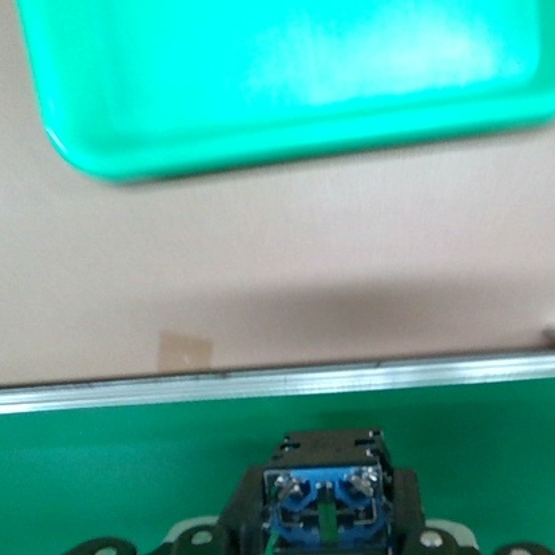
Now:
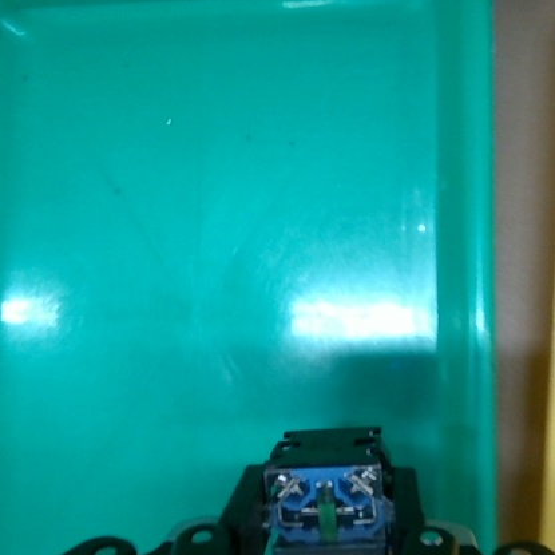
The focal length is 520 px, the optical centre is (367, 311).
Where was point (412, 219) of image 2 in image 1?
out of view
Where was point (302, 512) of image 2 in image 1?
moved
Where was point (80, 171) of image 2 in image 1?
out of view
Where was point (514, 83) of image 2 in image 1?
out of view
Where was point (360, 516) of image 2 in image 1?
moved
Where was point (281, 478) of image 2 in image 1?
moved
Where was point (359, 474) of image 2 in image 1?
moved
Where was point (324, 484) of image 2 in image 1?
moved
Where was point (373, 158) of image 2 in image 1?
out of view
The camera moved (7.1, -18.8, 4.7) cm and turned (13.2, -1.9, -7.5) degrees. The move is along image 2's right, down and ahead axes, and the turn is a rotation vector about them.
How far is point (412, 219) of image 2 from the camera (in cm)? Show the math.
Match in image 1: out of view, so can't triangulate
Depth ≈ 22.4 cm
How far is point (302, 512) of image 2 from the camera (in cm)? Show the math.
Match in image 1: it moved, so can't triangulate
Depth ≈ 13.6 cm
